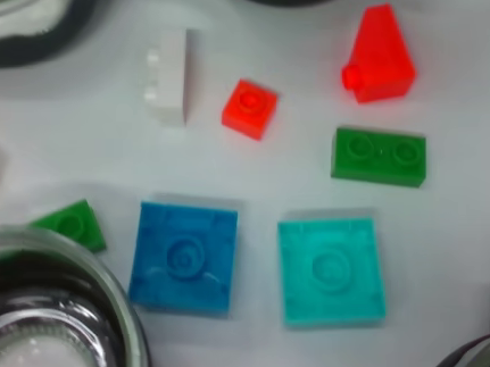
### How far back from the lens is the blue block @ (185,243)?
22.2 centimeters

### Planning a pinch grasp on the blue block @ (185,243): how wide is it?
3.1 centimeters

